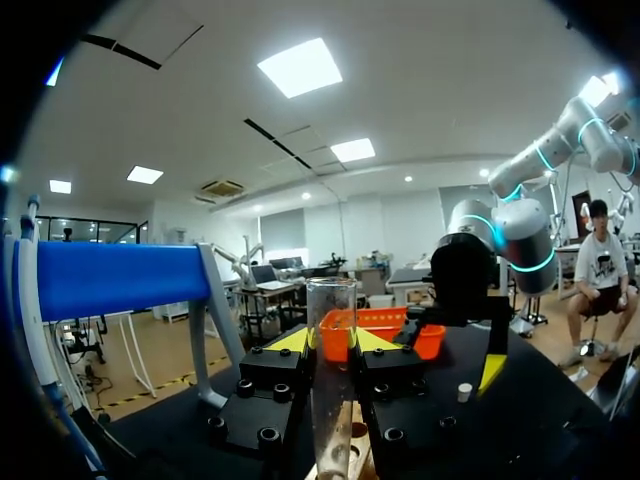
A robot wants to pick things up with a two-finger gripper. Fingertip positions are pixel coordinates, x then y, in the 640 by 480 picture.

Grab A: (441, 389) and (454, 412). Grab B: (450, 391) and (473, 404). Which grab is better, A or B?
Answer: B

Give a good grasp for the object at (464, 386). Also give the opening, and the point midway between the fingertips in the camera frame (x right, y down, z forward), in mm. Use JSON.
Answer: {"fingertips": [[447, 396], [477, 394]], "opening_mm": 51, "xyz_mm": [204, 224, 222]}

